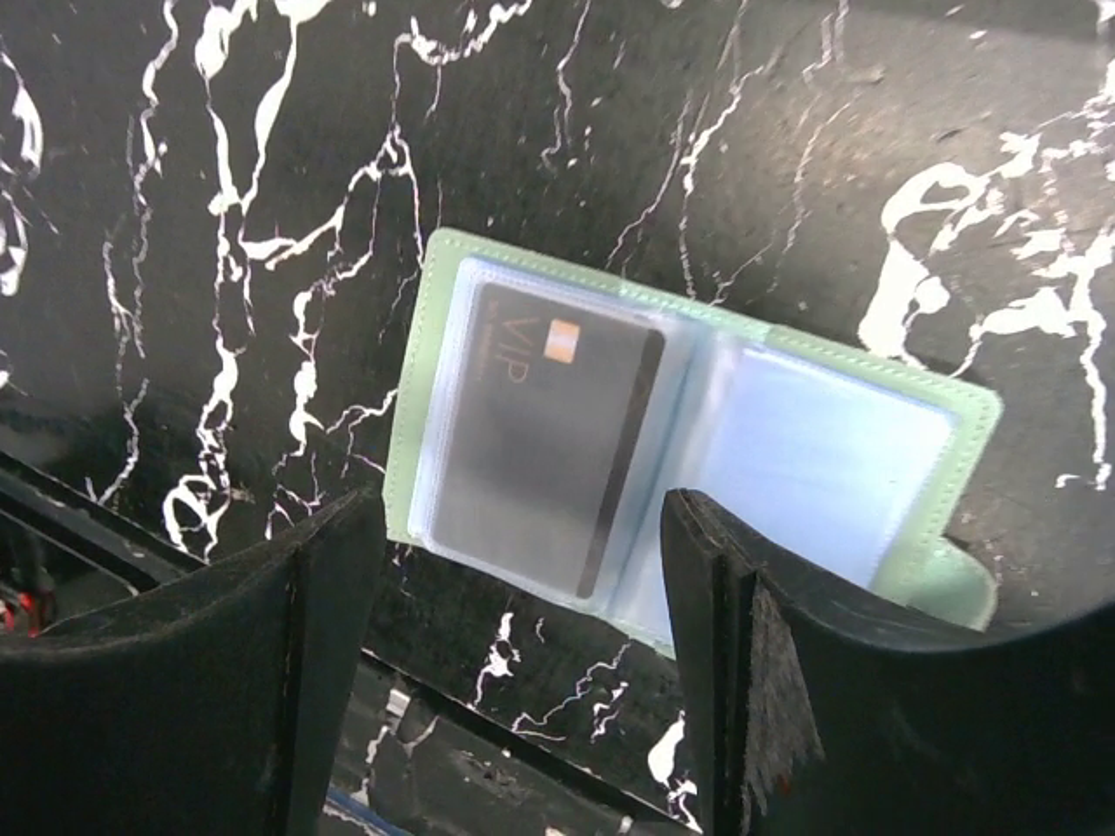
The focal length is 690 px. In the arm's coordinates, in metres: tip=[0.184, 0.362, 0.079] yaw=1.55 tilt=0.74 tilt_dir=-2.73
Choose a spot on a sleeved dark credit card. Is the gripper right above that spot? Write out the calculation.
Sleeved dark credit card: pixel (560, 375)
Going straight down, the gripper lands at: (596, 440)
Error right in the image: about -0.011 m
Error up in the image: about 0.019 m
Image right, in the arm's axes = (cos(yaw), sin(yaw)) = (cos(1.55), sin(1.55)) = (0.021, 1.000)
Image up, in the arm's axes = (-sin(yaw), cos(yaw)) = (-1.000, 0.021)
Move = error right * image right + error up * image up = -0.011 * (0.021, 1.000) + 0.019 * (-1.000, 0.021) = (-0.019, -0.011) m
New position = tip + move = (0.184, 0.362) + (-0.019, -0.011) = (0.165, 0.351) m
Length of the move = sqrt((-0.019)^2 + (-0.011)^2) = 0.022 m
Lined up (within 0.02 m)? 0.022 >= 0.02, so no
